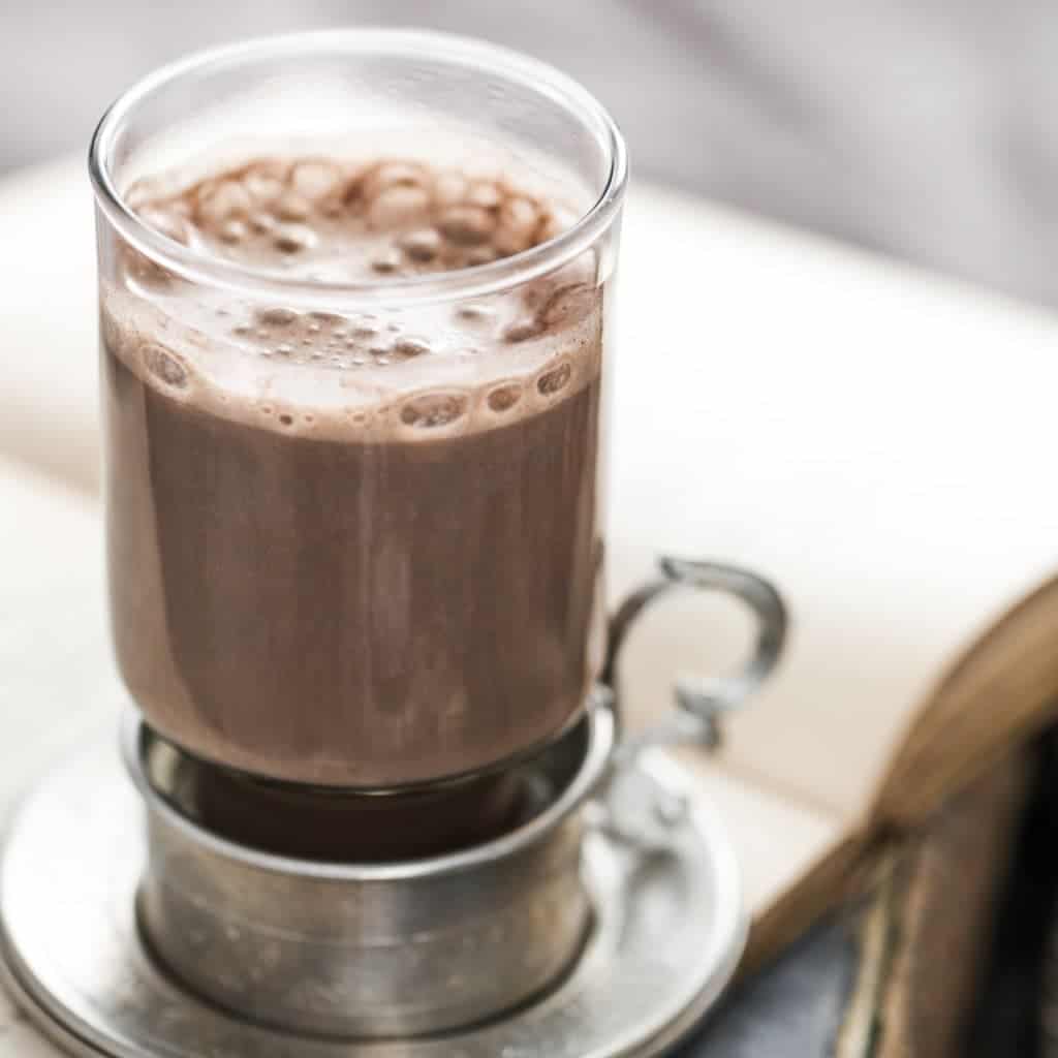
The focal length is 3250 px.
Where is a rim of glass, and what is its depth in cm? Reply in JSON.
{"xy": [367, 287], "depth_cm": 39.6}
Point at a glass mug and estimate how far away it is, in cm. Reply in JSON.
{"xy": [354, 401], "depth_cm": 40.4}
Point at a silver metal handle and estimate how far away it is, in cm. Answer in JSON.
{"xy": [692, 696], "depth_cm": 47.6}
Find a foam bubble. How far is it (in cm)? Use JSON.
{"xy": [433, 409], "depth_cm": 40.7}
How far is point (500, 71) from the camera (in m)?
0.453
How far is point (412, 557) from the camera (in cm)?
41.6
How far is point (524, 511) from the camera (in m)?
0.422
